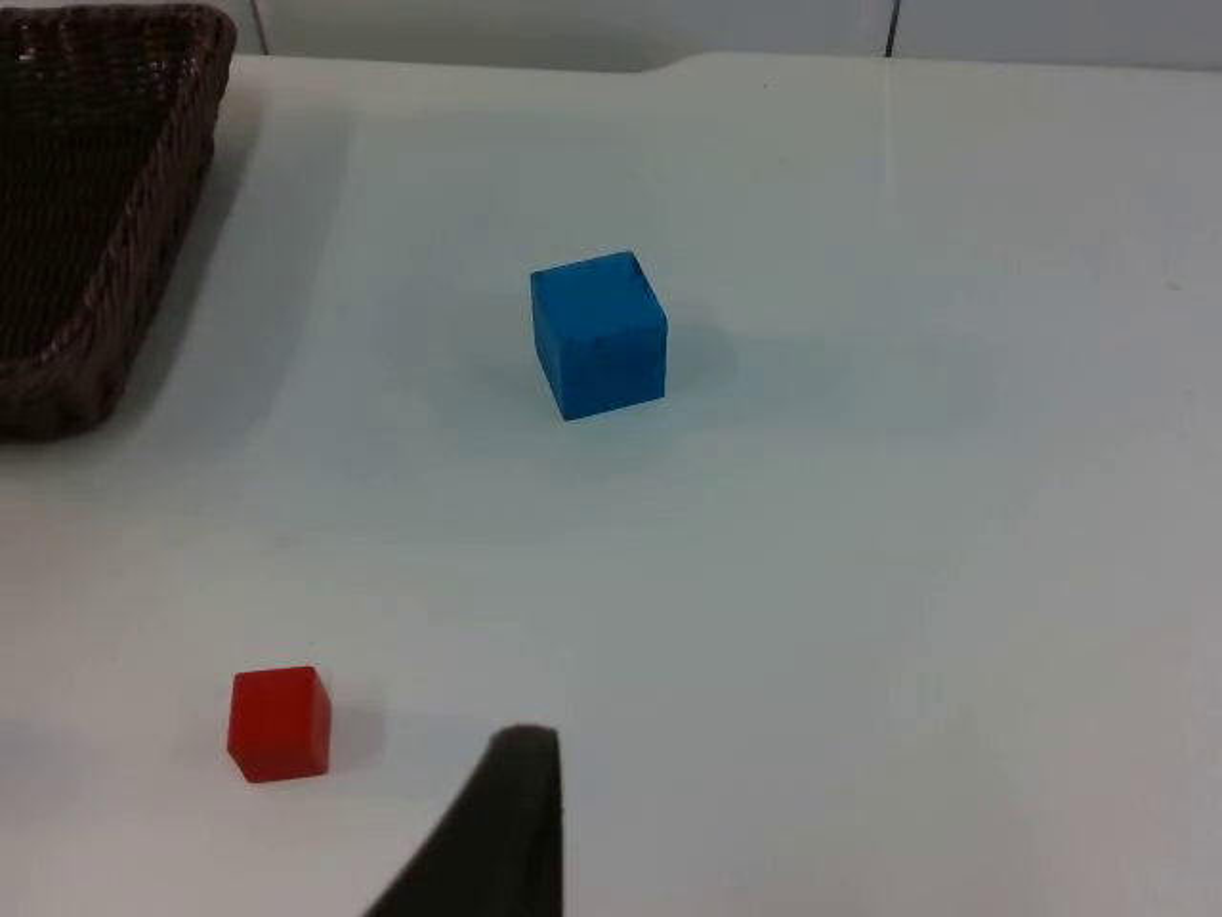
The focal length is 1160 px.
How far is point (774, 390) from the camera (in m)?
0.540
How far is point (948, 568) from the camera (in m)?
0.473
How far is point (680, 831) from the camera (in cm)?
40.3
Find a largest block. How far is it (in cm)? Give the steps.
Position in the image: (598, 335)
Endpoints: (584, 261), (618, 410)
Apparent size = √((618 - 584)² + (410 - 261)²) = 153 px
Actual size ≈ 6.9 cm
Depth = focal length × actual size / apparent size = 1160 × 6.9 / 153 = 52.3 cm
